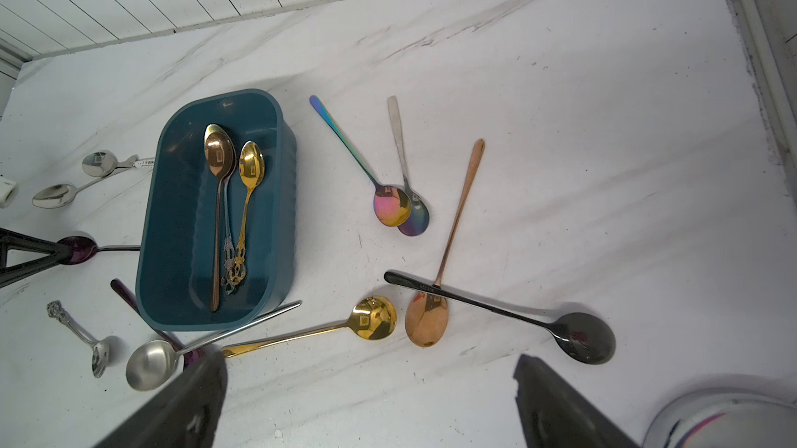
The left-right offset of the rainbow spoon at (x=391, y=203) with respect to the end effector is 2.1 cm right.
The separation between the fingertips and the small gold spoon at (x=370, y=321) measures 21.1 cm.
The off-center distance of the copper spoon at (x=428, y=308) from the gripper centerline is 5.5 cm right.
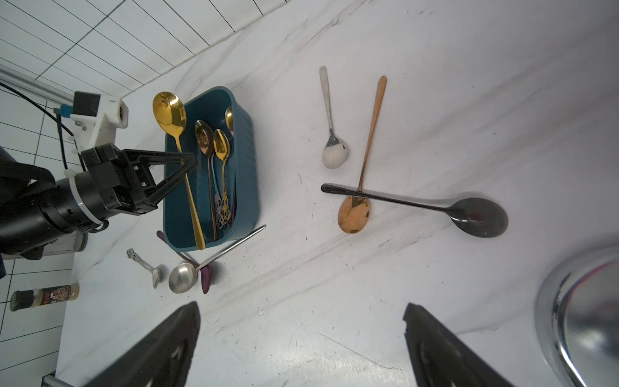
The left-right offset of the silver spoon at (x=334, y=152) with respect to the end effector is 4.4 cm right.
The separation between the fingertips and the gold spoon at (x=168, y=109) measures 34.9 cm.
